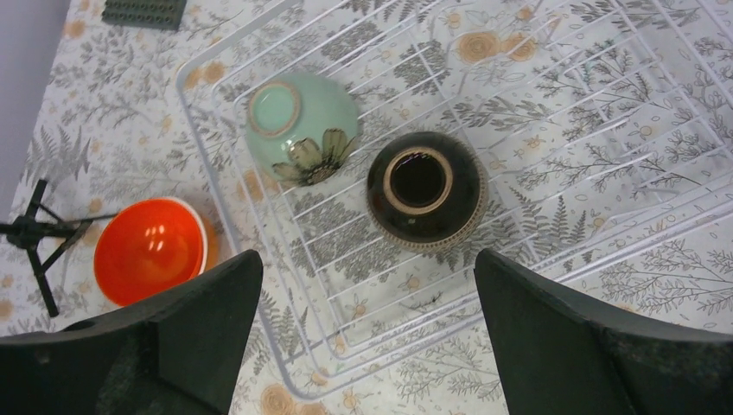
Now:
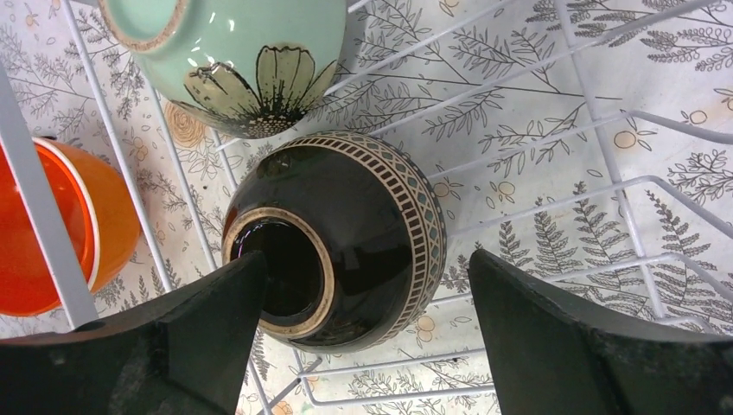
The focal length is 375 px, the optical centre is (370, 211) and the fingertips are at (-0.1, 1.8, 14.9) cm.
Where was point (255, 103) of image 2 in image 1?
[320, 158]
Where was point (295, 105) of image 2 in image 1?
[337, 160]
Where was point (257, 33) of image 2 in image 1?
[323, 123]
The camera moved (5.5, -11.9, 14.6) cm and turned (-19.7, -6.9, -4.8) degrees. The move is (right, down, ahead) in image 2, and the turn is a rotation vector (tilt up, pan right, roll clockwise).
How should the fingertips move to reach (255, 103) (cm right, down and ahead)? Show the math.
Match in image 1: (320, 158)
Lens distortion: small
Corrected for the turn = (320, 158) rotated by (19.7, 6.9, 4.8) degrees = (374, 12)
Shift in x = 374 - 255 = 119 px
Pixels from centre = 374 - 370 = 4 px
Depth = (focal length * move right - pixels from centre * move ahead) / shift = (375 * 5.5 - 4 * 14.6) / 119 = (2062.5 - 58.4) / 119 = 2004.1 / 119 = 16.8 cm
Right of the camera = (x - centre x) * depth / focal length = (255 - 370) * 16.8 / 375 = -5.2 cm
Down from the camera = (y - centre y) * depth / focal length = (103 - 211) * 16.8 / 375 = -4.8 cm
From the fingertips = (right, down, depth) - fingertips = (-5.2, -4.8, 16.8) - (-0.1, 1.8, 14.9) = (-5.1, -6.6, 1.9) cm
Between the fingers? no
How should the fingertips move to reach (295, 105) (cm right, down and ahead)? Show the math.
Match in image 1: (337, 160)
Lens distortion: small
Corrected for the turn = (337, 160) rotated by (19.7, 6.9, 4.8) degrees = (392, 16)
Shift in x = 392 - 295 = 97 px
Pixels from centre = 392 - 370 = 22 px
Depth = (focal length * move right - pixels from centre * move ahead) / shift = (375 * 5.5 - 22 * 14.6) / 97 = (2062.5 - 321.2) / 97 = 1741.3 / 97 = 18.0 cm
Right of the camera = (x - centre x) * depth / focal length = (295 - 370) * 18.0 / 375 = -3.6 cm
Down from the camera = (y - centre y) * depth / focal length = (105 - 211) * 18.0 / 375 = -5.1 cm
From the fingertips = (right, down, depth) - fingertips = (-3.6, -5.1, 18.0) - (-0.1, 1.8, 14.9) = (-3.5, -6.9, 3.1) cm
Between the fingers? no
